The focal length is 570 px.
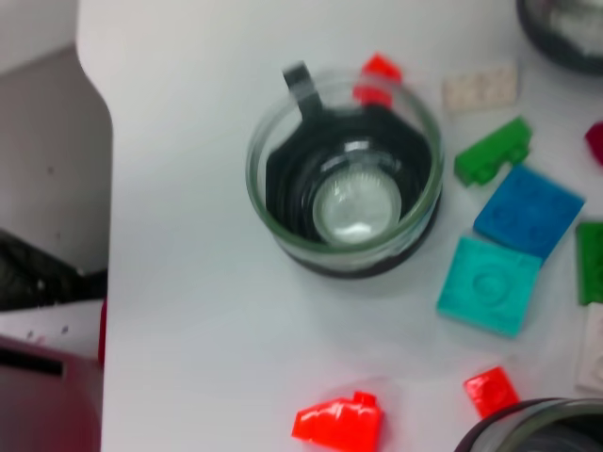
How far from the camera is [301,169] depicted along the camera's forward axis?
0.253 meters

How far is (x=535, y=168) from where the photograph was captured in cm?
24.1

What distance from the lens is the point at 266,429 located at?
0.758ft

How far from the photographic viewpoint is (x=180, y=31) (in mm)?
304

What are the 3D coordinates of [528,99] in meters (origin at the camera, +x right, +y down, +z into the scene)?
(0.096, -0.057, 0.250)

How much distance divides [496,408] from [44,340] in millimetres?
754

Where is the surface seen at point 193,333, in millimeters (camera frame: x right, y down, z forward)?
(-50, 46, 251)

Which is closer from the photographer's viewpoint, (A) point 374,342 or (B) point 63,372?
(A) point 374,342

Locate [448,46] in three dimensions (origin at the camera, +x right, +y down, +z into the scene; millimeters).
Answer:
(65, -85, 267)

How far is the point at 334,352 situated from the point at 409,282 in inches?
1.68

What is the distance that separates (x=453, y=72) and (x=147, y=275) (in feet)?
0.553

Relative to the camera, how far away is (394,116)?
0.238 m

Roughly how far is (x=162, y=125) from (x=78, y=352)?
576mm

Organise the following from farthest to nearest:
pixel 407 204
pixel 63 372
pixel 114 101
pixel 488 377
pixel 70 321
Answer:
1. pixel 70 321
2. pixel 63 372
3. pixel 114 101
4. pixel 407 204
5. pixel 488 377

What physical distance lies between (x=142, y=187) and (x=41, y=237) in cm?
77.7

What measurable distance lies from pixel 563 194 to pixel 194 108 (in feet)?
0.575

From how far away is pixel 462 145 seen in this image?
0.251 metres

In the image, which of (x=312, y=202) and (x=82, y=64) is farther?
(x=82, y=64)

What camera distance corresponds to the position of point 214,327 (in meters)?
0.250

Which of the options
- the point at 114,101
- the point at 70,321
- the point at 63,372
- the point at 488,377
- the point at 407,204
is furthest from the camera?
the point at 70,321

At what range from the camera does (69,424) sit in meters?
0.615

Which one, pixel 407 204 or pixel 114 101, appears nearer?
pixel 407 204

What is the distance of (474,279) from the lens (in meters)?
0.223
